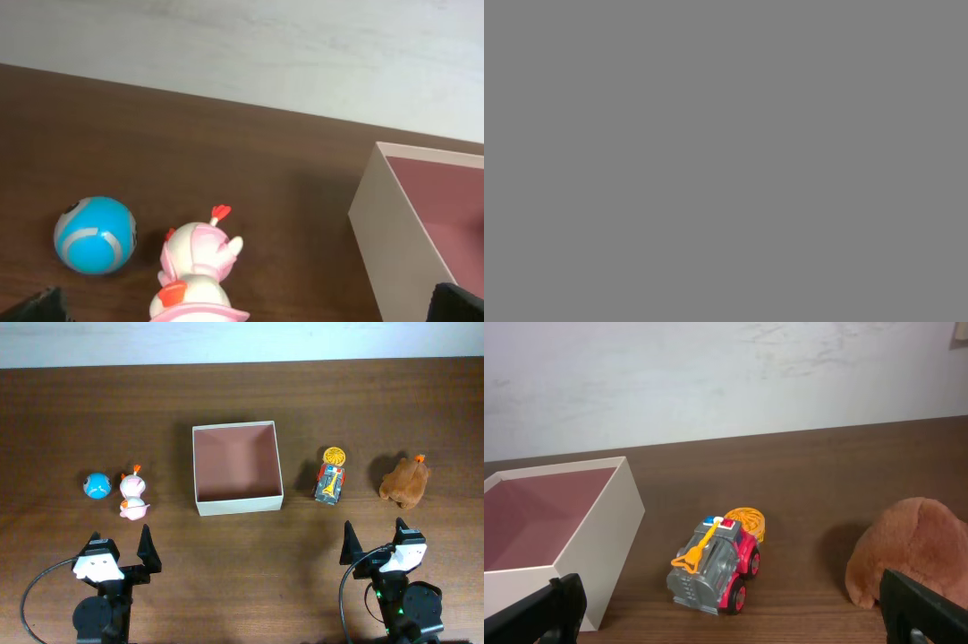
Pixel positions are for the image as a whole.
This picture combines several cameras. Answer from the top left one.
So is the pink-and-white toy at (195, 291) closer to the fingertips, or the blue ball toy at (95, 235)?
The pink-and-white toy
